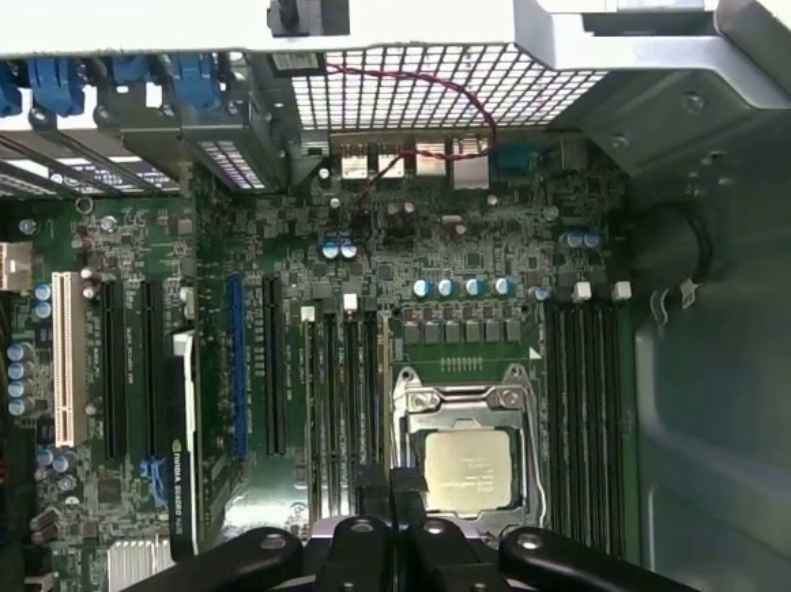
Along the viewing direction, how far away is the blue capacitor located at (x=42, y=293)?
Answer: 0.267 m.
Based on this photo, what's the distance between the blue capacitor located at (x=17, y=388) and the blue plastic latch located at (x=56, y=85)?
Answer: 0.174 m.
